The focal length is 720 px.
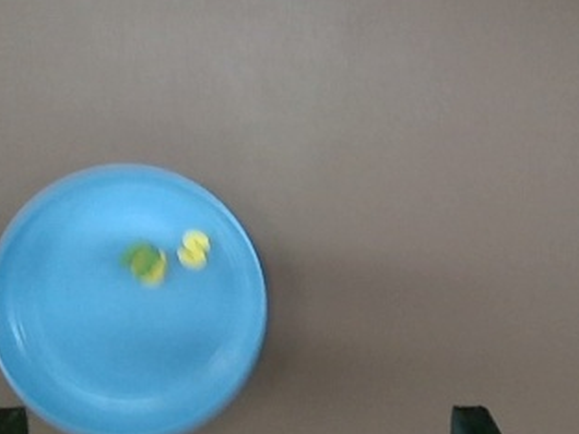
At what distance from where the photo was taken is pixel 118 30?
51.7 centimetres

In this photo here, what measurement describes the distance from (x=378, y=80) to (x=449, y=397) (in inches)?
9.90

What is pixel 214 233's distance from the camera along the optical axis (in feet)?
1.74

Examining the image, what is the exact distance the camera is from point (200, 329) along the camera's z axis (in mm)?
539

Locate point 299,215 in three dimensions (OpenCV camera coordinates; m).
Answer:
(0.008, -0.002, 0.544)

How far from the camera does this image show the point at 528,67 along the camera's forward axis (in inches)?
21.39

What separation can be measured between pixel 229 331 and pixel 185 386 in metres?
0.05

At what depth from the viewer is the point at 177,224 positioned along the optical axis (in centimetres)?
52.9

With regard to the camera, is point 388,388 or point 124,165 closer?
point 124,165

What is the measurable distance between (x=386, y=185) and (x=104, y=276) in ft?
0.72

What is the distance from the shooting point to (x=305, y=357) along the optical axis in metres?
0.56

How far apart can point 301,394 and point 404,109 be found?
23.0cm

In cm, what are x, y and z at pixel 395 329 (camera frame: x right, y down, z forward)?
(8.1, 8.5, 55.9)

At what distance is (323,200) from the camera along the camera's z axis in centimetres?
54.4

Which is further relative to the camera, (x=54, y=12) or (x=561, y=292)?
(x=561, y=292)

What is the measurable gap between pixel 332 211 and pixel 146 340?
168 mm

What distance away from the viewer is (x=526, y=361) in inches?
22.46

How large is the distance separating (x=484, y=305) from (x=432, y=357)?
0.185 ft

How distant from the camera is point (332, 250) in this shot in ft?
1.80

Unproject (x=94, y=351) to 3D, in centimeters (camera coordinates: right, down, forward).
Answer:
(-14.3, 9.8, 53.6)
